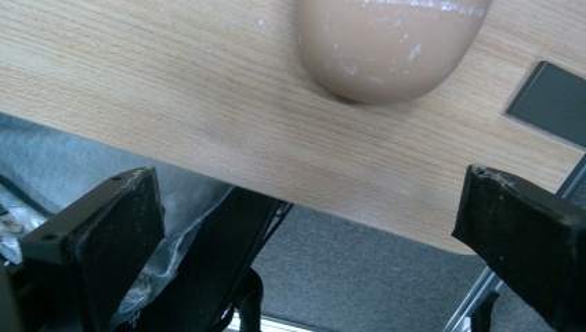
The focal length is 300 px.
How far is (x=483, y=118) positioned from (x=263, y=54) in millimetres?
89

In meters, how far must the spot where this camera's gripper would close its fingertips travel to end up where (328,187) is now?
0.02

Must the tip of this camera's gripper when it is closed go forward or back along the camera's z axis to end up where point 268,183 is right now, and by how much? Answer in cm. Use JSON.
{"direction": "forward", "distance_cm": 1.9}

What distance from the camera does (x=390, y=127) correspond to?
12.0cm

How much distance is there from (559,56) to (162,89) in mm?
149

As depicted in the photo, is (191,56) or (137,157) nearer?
(191,56)

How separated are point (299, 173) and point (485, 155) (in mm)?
77

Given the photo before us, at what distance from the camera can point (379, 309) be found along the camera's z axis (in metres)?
0.72

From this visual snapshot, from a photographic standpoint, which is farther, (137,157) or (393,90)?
(137,157)

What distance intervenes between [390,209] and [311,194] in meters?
0.04

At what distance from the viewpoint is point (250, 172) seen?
0.13m

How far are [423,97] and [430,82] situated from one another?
2.4 cm

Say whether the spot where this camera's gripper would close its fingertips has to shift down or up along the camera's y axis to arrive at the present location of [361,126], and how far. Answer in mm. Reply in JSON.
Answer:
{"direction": "up", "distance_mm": 22}

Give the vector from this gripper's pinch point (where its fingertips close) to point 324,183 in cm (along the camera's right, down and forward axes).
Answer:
(0.5, 0.1, 1.8)

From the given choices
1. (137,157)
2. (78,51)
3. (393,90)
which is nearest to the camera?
(393,90)

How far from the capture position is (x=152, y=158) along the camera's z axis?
13.7cm

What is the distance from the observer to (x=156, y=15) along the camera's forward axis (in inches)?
4.28

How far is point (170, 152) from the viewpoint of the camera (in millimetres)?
128

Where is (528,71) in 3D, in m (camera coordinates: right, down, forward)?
(0.088, -0.035, 0.111)

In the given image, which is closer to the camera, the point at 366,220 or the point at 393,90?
the point at 393,90

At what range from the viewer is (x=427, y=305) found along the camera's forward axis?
2.287 ft

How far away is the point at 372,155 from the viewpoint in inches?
4.92

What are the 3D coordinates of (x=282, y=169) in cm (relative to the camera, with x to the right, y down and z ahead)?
(-0.4, 0.2, 12.8)

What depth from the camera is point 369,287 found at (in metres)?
0.69

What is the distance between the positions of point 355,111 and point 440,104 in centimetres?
3.3

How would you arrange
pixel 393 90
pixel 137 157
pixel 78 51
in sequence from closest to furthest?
pixel 393 90, pixel 78 51, pixel 137 157

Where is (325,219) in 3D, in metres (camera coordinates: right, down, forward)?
(0.068, 0.110, 0.619)
